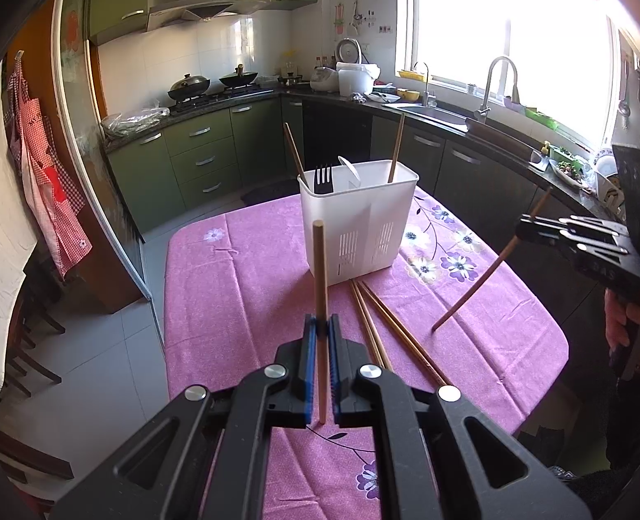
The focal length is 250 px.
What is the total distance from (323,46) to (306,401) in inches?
91.35

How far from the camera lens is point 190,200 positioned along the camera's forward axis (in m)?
1.66

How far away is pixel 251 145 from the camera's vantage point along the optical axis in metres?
1.70

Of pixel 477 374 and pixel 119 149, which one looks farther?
pixel 119 149

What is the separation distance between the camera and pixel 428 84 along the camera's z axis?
3.925ft

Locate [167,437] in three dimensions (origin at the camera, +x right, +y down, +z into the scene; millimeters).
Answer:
(-43, 50, 49)

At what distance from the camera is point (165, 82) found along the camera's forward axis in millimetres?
1337

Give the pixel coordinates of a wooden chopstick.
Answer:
(320, 270)

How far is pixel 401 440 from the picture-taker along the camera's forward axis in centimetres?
5.1

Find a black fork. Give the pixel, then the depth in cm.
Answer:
[323,179], 31.0 cm

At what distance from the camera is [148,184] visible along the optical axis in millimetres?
1365

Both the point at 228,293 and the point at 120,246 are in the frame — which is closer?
the point at 228,293

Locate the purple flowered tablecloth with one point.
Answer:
[240,286]

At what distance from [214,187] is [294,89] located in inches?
37.38

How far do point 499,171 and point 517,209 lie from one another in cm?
15.3

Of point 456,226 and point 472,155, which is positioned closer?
point 456,226

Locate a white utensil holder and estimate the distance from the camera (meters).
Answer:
(357, 221), 0.299 meters

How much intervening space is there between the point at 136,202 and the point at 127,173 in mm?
224

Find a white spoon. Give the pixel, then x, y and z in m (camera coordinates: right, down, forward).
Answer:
(349,170), at (0.037, -0.114, 0.305)

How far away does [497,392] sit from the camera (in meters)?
0.24

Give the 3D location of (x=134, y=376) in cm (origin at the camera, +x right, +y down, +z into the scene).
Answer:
(-90.2, 56.5, 88.8)

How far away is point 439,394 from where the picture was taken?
0.206 ft
